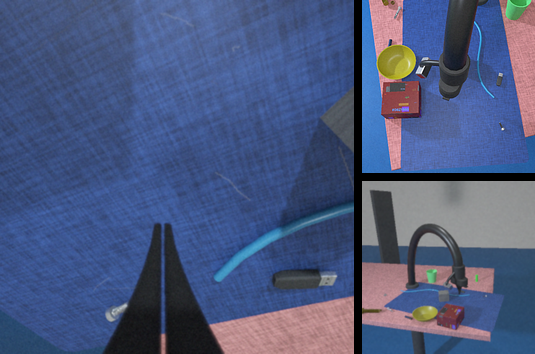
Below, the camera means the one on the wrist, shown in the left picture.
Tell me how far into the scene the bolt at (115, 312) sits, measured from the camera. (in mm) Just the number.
244
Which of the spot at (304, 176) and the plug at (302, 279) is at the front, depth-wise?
spot at (304, 176)
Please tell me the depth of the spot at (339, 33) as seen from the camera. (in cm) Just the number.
12.4
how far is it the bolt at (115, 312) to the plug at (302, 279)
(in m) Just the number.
0.153
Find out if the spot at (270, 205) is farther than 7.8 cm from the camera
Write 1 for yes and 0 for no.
1
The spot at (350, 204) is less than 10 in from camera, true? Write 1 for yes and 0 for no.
1
